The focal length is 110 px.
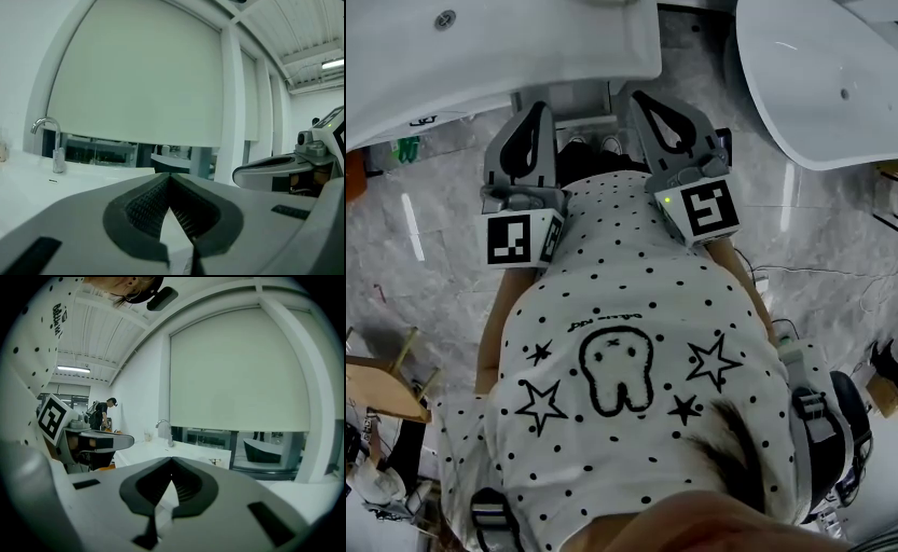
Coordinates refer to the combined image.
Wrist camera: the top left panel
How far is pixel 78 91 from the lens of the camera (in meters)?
0.580

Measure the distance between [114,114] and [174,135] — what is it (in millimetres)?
480

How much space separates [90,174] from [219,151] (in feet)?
3.666

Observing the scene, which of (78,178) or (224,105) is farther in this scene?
(224,105)

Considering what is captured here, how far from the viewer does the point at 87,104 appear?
24.39 inches

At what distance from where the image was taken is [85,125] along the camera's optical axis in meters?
0.629

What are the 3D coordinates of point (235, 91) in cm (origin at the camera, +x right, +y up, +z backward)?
(65.9, 44.4, -103.5)

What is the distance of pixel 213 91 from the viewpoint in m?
1.074

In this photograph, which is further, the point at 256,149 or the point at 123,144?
the point at 256,149

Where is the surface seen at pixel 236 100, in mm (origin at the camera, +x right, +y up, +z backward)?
(658, 355, -1042)

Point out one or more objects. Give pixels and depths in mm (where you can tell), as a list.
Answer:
- faucet (58, 161)
- pale roller blind (143, 67): 752 mm

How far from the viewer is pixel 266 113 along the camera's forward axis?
59.84 inches

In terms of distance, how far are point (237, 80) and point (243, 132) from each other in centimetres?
55.9

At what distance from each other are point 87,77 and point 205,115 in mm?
1009

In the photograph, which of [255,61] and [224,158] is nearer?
[224,158]

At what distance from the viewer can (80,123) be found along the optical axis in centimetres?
61.6

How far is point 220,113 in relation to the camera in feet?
3.749

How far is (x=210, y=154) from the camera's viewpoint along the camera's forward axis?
1.490m
